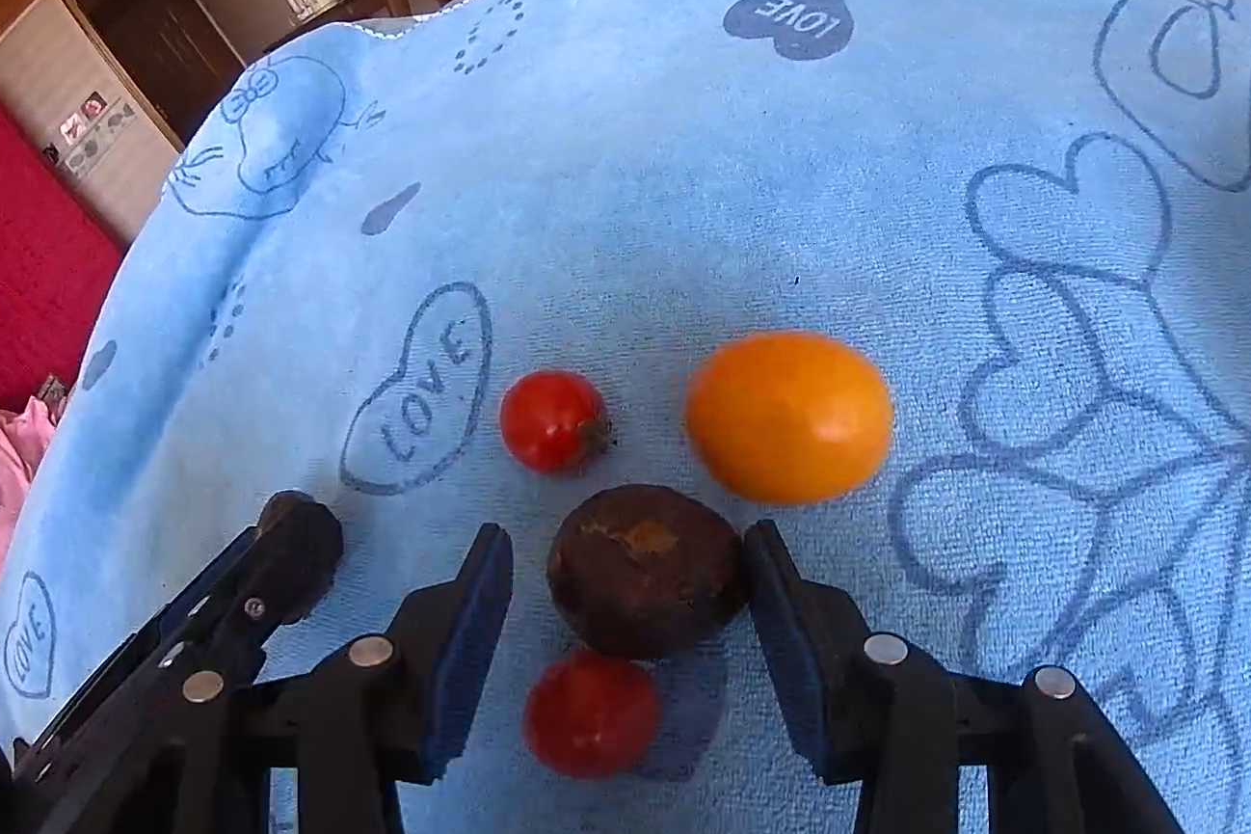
### For the red tomato, is its width over 1.7 centimetres?
Yes

### Please identify which of the towel and the red tomato is nearest the camera. Use a full sentence.
Out of the towel and the red tomato, closest to the camera is the red tomato.

